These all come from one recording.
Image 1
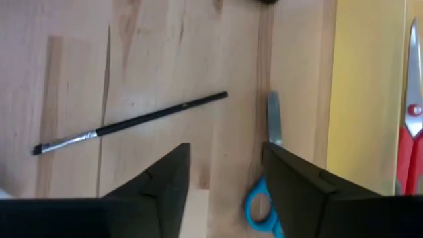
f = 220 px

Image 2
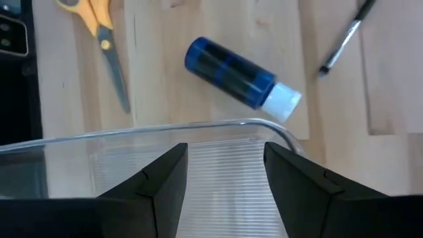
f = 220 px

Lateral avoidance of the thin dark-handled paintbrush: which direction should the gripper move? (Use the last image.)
left

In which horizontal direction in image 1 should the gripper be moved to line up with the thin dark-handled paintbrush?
left

